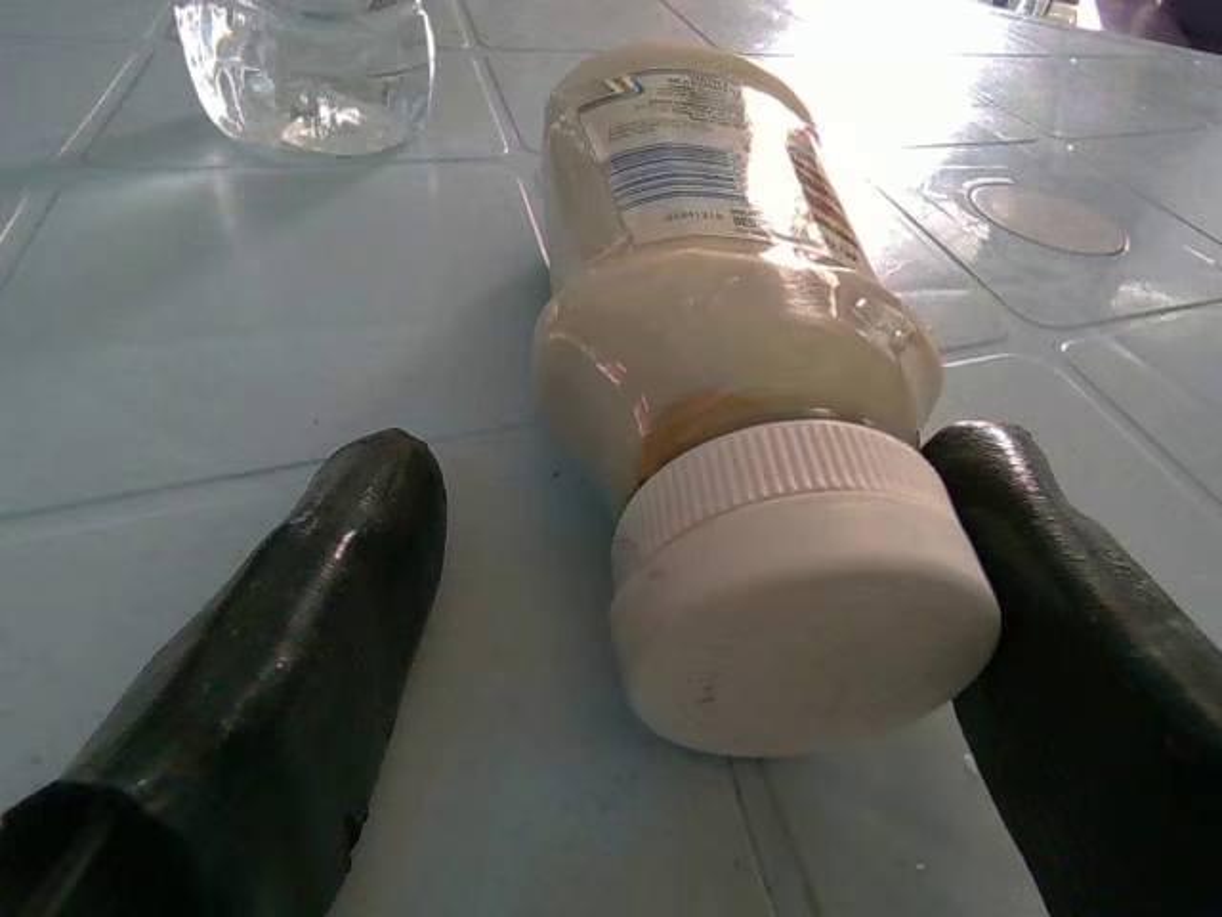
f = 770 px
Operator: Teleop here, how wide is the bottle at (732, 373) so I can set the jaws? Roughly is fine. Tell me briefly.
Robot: Around 47 mm, I'd say.
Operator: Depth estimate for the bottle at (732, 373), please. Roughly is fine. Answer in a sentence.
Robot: The camera is 83 mm from the bottle at (732, 373).
